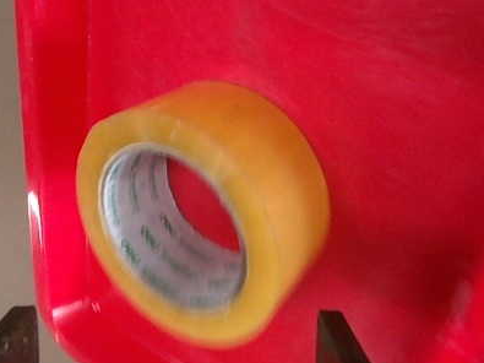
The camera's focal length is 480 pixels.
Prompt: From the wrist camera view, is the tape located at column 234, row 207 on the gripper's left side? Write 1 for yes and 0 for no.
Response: 0

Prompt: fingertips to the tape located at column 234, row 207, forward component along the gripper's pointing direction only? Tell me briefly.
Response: 1.6 cm from the fingertips.

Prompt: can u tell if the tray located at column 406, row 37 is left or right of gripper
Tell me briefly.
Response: Right, as far as I can tell.

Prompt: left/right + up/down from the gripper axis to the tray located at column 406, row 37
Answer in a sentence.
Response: It's 7.9 cm right and 9.8 cm up in the gripper's frame.

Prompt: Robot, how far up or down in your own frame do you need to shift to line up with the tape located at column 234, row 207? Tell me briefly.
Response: 3.6 cm up in the wrist view.

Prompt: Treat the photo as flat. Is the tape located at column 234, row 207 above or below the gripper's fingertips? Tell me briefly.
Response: The tape located at column 234, row 207 appears above the gripper's fingertips in the photo.

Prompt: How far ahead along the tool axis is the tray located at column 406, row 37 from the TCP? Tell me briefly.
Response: Approximately 1.2 cm.

